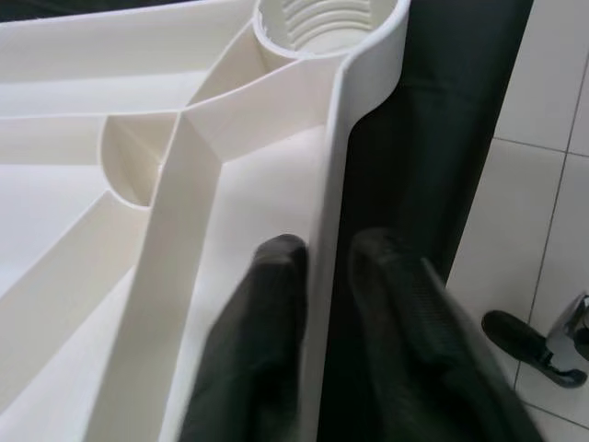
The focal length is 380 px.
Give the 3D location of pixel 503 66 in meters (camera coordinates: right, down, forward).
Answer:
(0.077, -0.057, 0.138)

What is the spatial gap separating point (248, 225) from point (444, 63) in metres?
0.098

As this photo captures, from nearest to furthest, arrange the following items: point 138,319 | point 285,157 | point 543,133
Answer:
point 138,319 → point 285,157 → point 543,133

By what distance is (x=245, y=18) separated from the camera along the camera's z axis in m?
0.158

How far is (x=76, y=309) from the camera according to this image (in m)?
0.141

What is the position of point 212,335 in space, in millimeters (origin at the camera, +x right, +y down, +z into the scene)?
(-16, 21, 70)

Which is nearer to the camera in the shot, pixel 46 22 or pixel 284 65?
pixel 284 65

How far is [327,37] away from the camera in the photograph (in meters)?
0.162

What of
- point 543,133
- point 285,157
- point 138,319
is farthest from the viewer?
point 543,133

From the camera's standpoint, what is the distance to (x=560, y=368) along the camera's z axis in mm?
619

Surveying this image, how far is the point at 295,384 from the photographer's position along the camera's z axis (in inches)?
2.64

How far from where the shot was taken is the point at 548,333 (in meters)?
0.639

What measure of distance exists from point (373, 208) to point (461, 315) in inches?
2.78

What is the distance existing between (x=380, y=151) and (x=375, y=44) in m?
0.036

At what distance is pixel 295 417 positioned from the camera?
0.230 ft

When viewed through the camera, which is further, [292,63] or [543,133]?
[543,133]

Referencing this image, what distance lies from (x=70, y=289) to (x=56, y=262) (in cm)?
1.1

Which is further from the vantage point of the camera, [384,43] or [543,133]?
[543,133]

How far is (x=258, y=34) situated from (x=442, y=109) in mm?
74

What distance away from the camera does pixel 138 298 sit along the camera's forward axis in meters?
0.118

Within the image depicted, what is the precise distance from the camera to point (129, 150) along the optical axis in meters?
0.156

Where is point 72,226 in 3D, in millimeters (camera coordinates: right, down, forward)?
(-84, 2, 140)

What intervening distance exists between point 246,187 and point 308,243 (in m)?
0.056
